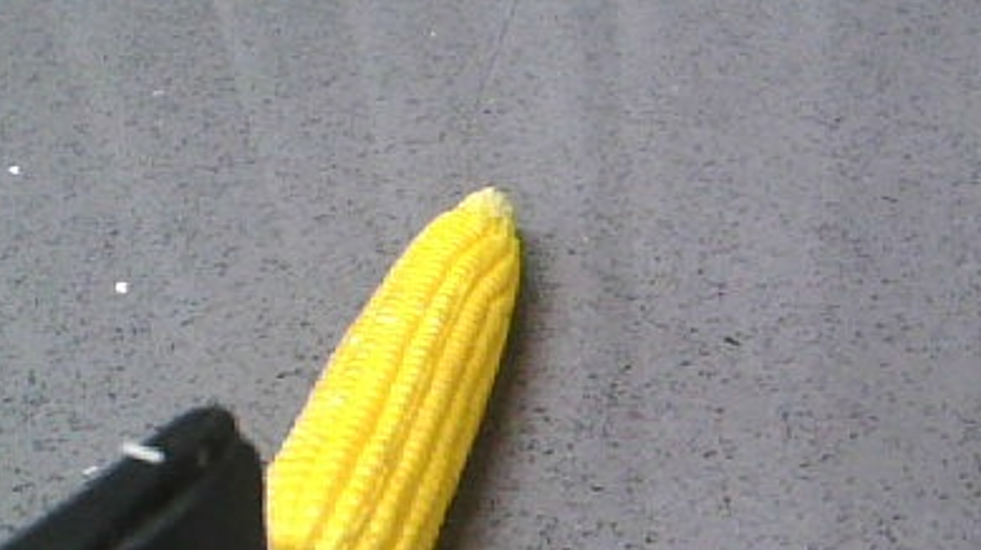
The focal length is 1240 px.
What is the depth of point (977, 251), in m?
0.478
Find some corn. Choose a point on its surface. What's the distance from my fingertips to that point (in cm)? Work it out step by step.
Where the fingertips would meet: at (682, 488), depth ≈ 11.7 cm
Corn: at (364, 473), depth ≈ 33.4 cm
Forward = object depth − fingertip depth = 33.4 − 11.7 = 21.7 cm
Right of the fingertips ≈ -8.0 cm
Down from the fingertips ≈ 5.5 cm
Total distance = √(forward² + right² + down²) = √(21.7² + (-8.0)² + 5.5²) = 23.8 cm
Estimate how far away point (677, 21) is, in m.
0.642
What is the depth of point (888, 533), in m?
0.369
